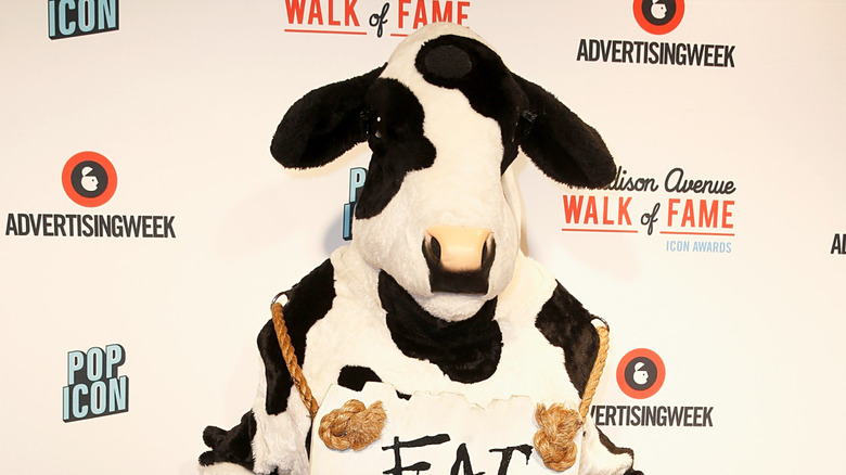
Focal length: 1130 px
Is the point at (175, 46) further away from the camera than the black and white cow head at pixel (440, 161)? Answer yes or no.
yes
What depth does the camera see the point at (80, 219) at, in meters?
2.827 m
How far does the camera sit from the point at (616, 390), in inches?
119.1 in
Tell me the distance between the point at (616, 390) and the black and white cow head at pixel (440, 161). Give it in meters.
1.217 m
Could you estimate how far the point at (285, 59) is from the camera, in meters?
2.860 m
